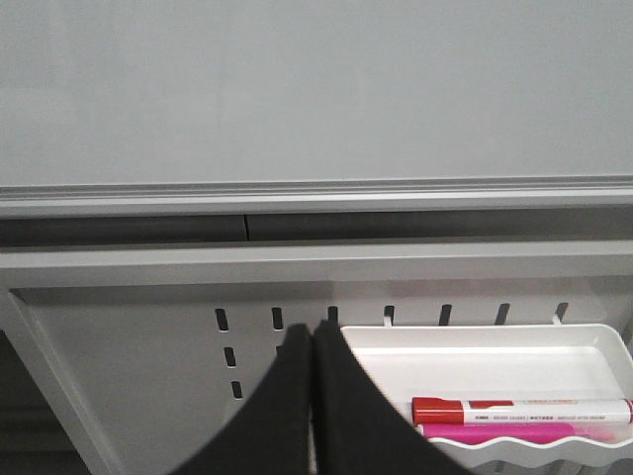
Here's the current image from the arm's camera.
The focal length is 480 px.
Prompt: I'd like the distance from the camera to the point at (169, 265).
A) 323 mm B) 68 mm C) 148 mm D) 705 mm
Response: A

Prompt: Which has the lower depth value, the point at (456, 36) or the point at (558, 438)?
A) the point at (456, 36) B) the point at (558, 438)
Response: A

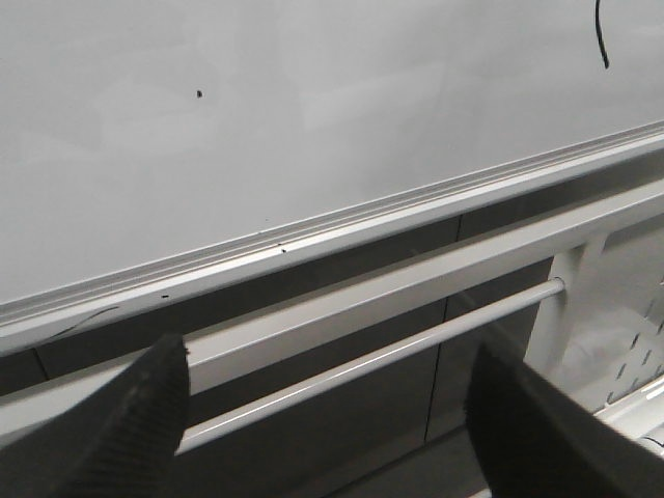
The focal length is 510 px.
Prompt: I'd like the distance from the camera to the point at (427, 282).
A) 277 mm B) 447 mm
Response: A

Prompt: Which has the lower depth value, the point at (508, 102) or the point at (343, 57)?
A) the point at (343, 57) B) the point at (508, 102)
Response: A

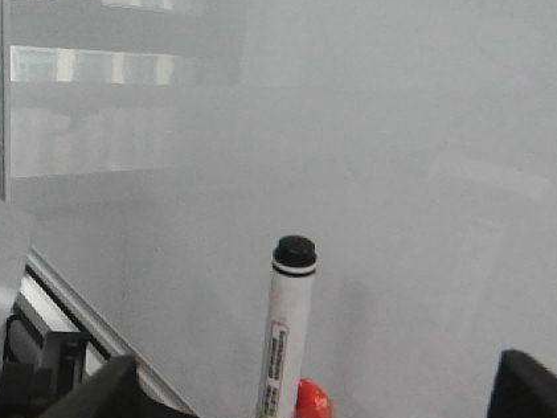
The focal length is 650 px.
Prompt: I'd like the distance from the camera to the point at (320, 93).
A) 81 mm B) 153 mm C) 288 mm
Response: C

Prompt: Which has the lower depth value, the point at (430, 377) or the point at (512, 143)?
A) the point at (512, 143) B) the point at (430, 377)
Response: A

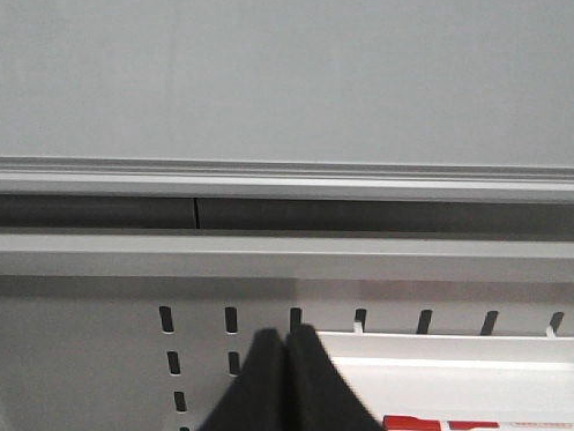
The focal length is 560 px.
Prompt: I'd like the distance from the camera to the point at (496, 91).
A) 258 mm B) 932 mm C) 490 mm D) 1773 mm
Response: A

